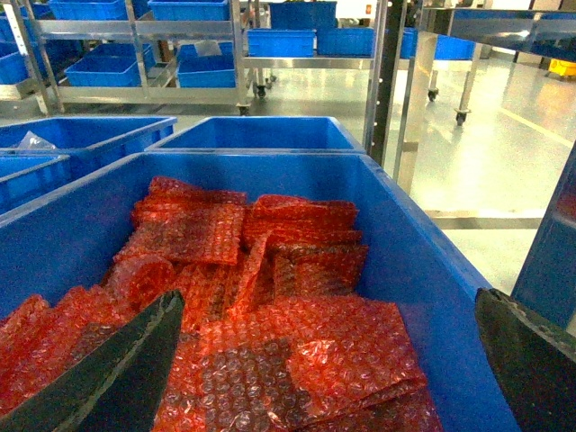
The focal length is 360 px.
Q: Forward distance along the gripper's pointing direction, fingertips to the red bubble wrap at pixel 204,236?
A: About 28.6 centimetres, forward only.
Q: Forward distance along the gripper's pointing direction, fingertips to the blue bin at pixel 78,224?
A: About 24.6 centimetres, forward only.
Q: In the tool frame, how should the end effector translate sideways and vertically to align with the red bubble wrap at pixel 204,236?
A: Move 11.9 centimetres to the left and 15.9 centimetres down.
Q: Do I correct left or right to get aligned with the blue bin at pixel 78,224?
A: I'd say left.
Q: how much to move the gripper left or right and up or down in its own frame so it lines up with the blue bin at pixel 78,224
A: The alignment correction needed for the blue bin at pixel 78,224 in the tool frame is 23.8 centimetres to the left and 12.0 centimetres down.
